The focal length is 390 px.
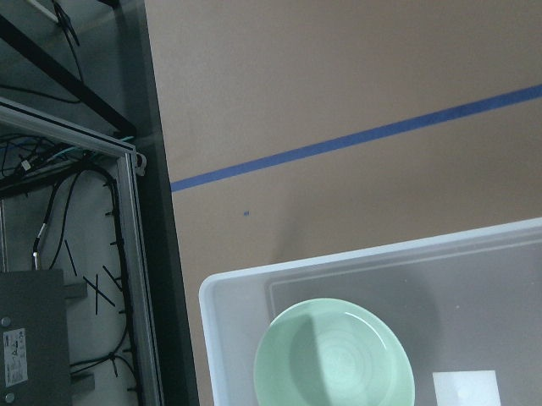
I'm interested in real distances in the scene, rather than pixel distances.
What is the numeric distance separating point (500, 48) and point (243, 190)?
0.261m

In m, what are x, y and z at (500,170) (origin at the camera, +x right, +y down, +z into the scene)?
(0.190, -0.029, 0.325)

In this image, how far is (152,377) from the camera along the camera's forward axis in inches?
35.20

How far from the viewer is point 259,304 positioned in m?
0.374

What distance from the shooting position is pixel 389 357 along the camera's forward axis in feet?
1.025

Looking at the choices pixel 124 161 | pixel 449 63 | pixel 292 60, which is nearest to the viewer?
pixel 449 63

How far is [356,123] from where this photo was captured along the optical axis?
1.206 feet

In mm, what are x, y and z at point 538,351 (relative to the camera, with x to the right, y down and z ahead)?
(205, 113, 301)

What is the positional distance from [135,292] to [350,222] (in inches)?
28.12

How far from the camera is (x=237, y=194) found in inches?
15.62

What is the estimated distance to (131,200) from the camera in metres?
0.972

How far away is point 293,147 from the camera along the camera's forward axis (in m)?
0.384

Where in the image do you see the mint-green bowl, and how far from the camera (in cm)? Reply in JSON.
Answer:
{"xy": [364, 364], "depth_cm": 32.3}

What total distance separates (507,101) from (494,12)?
8.1cm

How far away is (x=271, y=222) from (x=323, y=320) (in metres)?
0.104

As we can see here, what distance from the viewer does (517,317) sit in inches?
12.13

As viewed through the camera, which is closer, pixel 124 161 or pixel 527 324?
pixel 527 324

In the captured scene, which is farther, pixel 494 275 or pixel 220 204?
pixel 220 204
